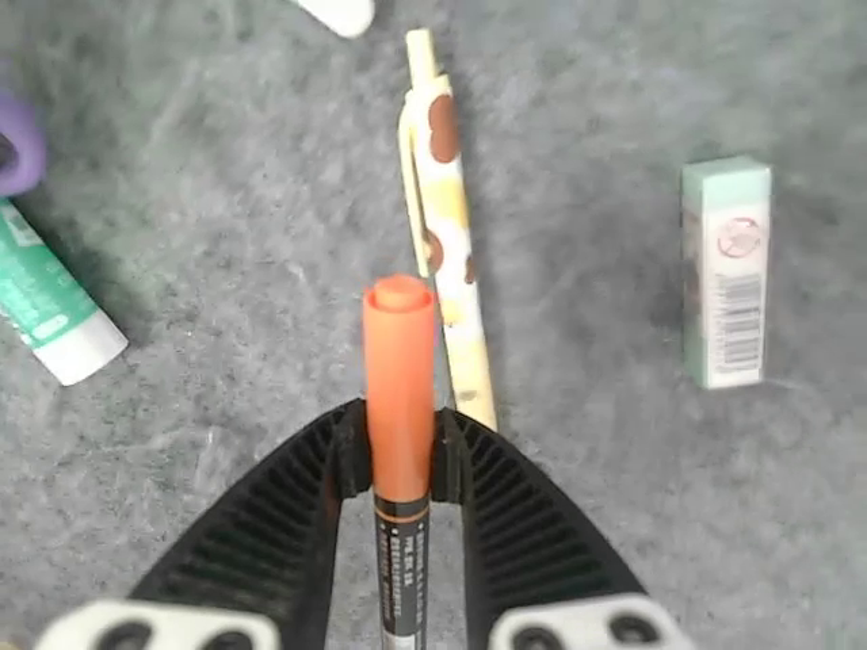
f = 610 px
**Question:** Compute the real length of the mint green eraser.
**Answer:** about 6.2 cm

**Question:** How far off is the orange marker from whoever took this picture?
**Answer:** about 11.1 cm

